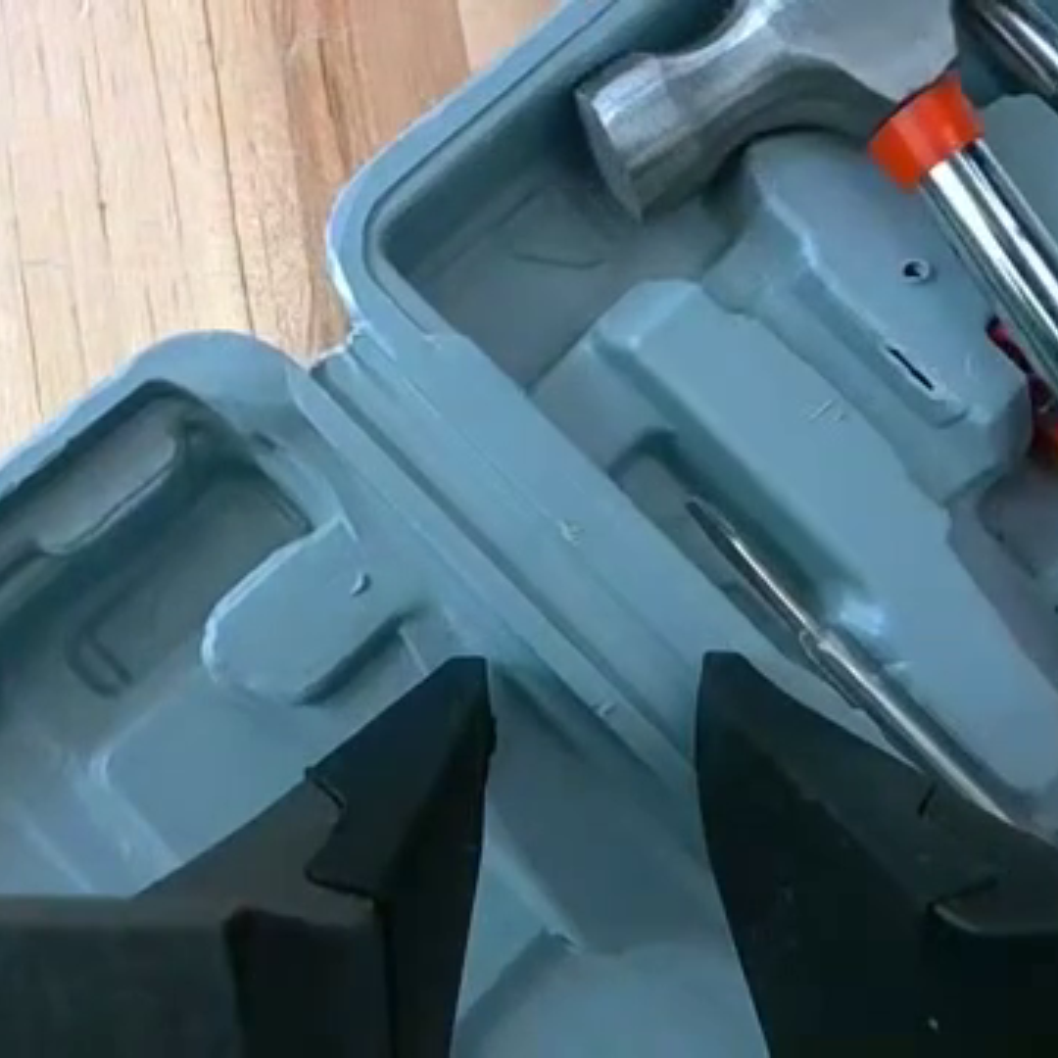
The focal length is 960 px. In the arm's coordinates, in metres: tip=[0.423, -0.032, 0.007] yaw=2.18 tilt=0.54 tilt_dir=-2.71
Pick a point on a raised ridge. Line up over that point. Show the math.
Raised ridge: at (562, 574)
Going straight down, the gripper lands at: (586, 705)
Error right in the image ~ -0.004 m
Error up in the image ~ 0.014 m
Image right, in the arm's axes = (cos(yaw), sin(yaw)) = (cos(2.18), sin(2.18)) = (-0.572, 0.820)
Image up, in the arm's axes = (-sin(yaw), cos(yaw)) = (-0.820, -0.572)
Move = error right * image right + error up * image up = -0.004 * (-0.572, 0.820) + 0.014 * (-0.820, -0.572) = (-0.009, -0.011) m
Target = tip + move = (0.423, -0.032) + (-0.009, -0.011) = (0.414, -0.043) m
Length of the move = sqrt((-0.009)**2 + (-0.011)**2) = 0.014 m
Lined up to begin with (within 0.02 m)? 0.014 < 0.02, so yes
